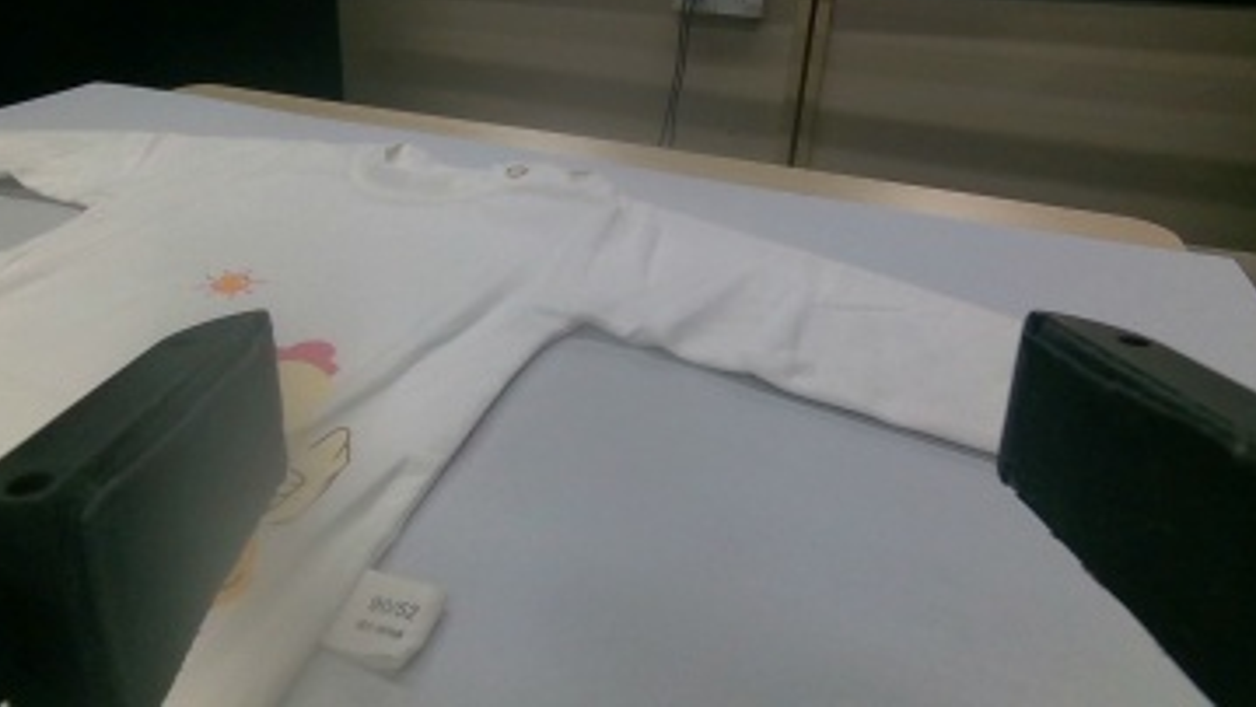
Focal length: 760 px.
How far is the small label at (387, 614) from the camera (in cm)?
17.5
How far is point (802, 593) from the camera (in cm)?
19.3
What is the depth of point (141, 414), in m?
0.065
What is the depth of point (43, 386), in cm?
26.4
